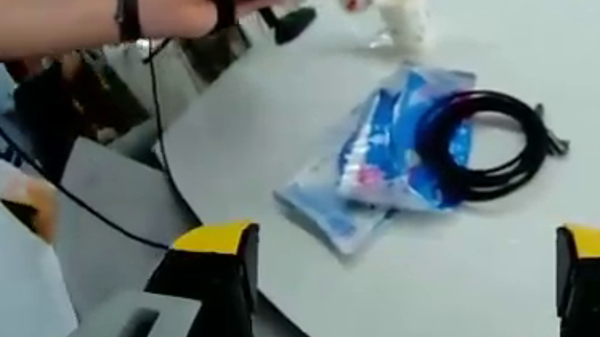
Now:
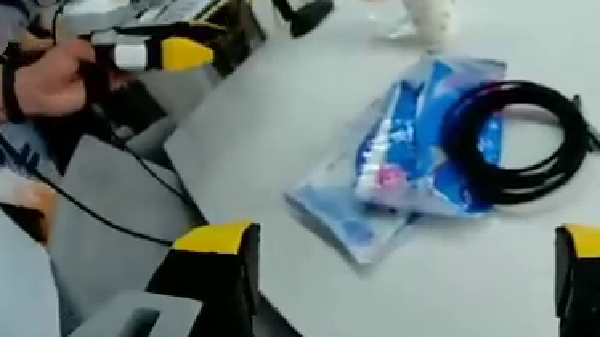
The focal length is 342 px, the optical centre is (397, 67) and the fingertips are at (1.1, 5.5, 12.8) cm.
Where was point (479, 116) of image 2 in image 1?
[450, 122]
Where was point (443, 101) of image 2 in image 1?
[418, 109]
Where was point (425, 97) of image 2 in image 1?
[402, 104]
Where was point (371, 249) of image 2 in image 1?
[353, 241]
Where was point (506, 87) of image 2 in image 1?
[475, 96]
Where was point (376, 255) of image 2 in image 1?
[358, 247]
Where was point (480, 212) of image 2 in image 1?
[450, 208]
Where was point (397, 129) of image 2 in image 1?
[375, 133]
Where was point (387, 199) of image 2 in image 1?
[367, 197]
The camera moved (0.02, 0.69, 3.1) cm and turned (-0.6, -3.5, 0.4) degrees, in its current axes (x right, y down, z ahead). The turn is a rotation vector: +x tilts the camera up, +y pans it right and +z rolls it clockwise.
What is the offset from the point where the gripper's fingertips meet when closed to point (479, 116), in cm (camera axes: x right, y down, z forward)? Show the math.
In image 1: (450, 122)
Lens distortion: small
Without the rotation = (450, 122) rotated by (0.6, 3.5, -0.4) degrees = (472, 118)
Shift in x = 472 − 479 = -7 px, too small to triangulate
Depth by eye ≈ 27.0 cm
Right of the camera ≈ 6.7 cm
Down from the camera ≈ 4.0 cm
From the fingertips = (right, down, depth) − fingertips = (6.7, 4.0, 27.0) − (1.1, 5.5, 12.8) = (5.6, -1.5, 14.2) cm
Between the fingers? no
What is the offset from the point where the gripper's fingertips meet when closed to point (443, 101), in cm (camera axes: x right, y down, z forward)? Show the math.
In image 1: (418, 109)
Lens distortion: small
Without the rotation = (418, 109) rotated by (0.6, 3.5, -0.4) degrees = (439, 105)
Shift in x = 439 − 443 = -4 px, too small to triangulate
Depth by eye ≈ 29.2 cm
Right of the camera = (x − centre x) × depth ÷ focal length = (443 − 397) × 29.2 ÷ 342 = 3.9 cm
Down from the camera = (y − centre y) × depth ÷ focal length = (101 − 67) × 29.2 ÷ 342 = 2.9 cm
From the fingertips = (right, down, depth) − fingertips = (3.9, 2.9, 29.2) − (1.1, 5.5, 12.8) = (2.8, -2.6, 16.4) cm
Between the fingers? no
